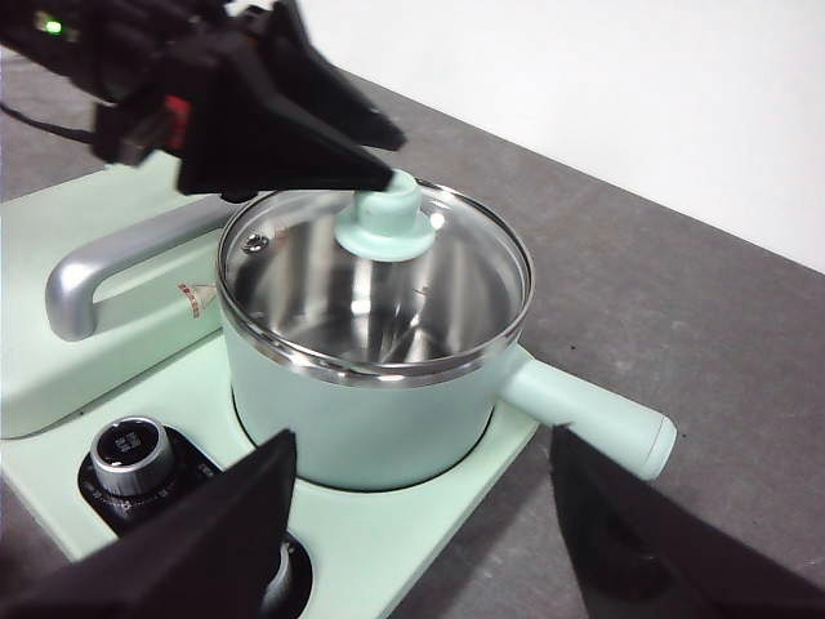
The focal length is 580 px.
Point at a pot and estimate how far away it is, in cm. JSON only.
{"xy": [405, 390], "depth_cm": 24.5}
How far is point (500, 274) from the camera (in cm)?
30.6
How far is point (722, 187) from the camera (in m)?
0.647
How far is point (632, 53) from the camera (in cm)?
64.3
